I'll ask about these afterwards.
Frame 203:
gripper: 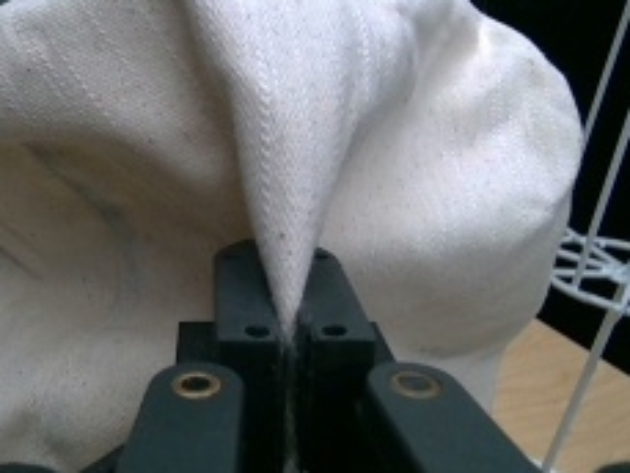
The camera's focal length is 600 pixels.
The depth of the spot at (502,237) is 0.14 m.
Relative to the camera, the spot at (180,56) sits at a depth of 0.10 m.
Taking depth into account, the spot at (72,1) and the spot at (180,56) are 0.02 m apart.
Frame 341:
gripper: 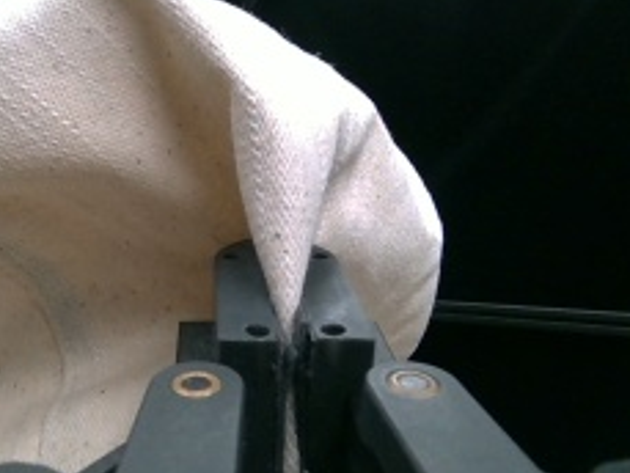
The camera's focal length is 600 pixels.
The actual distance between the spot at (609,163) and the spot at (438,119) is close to 0.31 m.
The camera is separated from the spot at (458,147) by 1.26 m.
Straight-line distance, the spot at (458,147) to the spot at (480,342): 0.40 m.
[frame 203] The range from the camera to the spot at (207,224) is 0.12 m.
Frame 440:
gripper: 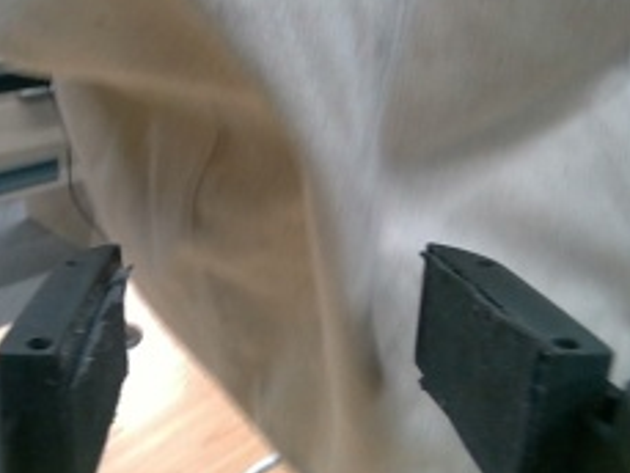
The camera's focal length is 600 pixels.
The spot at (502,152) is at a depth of 0.15 m.
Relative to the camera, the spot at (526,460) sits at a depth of 0.08 m.
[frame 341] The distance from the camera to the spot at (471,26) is 1.21 m.
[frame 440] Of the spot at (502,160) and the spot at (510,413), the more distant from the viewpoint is the spot at (502,160).
